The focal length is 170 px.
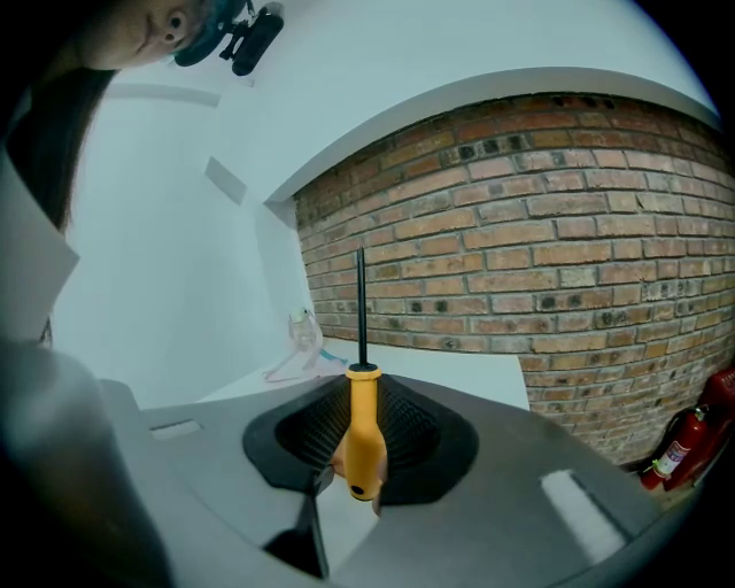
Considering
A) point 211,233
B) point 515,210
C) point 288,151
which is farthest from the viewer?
point 211,233

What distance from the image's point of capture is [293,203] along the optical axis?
74.5cm

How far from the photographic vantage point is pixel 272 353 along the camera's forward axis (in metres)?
0.65

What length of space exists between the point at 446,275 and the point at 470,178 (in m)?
0.27

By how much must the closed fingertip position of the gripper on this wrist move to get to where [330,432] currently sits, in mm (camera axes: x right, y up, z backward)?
(-12, -21, 32)

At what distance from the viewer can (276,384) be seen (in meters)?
0.47

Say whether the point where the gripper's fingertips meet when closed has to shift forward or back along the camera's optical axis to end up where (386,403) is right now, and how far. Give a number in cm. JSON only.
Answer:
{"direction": "back", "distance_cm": 1.9}

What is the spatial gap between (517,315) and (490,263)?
0.16 metres

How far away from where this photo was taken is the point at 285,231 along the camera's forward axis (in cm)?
72.5

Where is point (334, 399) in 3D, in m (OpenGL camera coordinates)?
(-0.017, -0.058, -0.083)

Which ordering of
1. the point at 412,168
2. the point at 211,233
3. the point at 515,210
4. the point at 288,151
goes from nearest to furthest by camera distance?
the point at 515,210 < the point at 412,168 < the point at 288,151 < the point at 211,233

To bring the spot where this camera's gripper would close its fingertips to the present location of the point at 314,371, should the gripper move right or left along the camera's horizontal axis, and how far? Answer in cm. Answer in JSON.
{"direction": "left", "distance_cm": 16.1}

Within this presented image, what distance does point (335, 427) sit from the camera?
0.263ft

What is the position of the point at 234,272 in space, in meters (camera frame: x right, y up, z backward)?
(-0.498, 0.070, -0.565)

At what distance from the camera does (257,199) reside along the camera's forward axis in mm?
622

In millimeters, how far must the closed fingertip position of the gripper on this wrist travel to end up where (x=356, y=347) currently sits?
571

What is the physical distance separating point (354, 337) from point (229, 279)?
54.2 cm

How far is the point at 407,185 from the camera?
0.46 m

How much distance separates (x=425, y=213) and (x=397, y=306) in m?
0.30

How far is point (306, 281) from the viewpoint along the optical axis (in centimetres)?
79.8

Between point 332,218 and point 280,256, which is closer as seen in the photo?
point 332,218

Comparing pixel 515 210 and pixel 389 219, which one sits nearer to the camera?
pixel 515 210

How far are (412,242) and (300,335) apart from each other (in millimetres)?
546

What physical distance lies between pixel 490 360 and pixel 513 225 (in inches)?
14.11

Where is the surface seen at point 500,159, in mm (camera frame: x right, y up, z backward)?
(337, 332, -305)

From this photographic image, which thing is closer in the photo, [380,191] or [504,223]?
[504,223]

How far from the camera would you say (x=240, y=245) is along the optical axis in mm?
583
